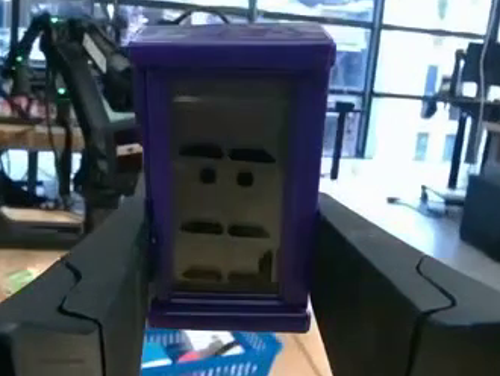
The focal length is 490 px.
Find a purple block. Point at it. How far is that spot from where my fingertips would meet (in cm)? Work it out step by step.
Where the fingertips would meet: pixel (236, 221), depth: about 10.9 cm
Purple block: pixel (228, 166), depth: about 9.2 cm
Forward = object depth - fingertip depth = 9.2 - 10.9 = -1.7 cm
Right of the fingertips: about -0.3 cm
Down from the fingertips: about -1.3 cm
Total distance = sqrt(forward^2 + right^2 + down^2) = sqrt((-1.7)^2 + (-0.3)^2 + (-1.3)^2) = 2.2 cm
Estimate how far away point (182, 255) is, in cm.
9.8
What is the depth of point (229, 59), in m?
0.08
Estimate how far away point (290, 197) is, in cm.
9.2
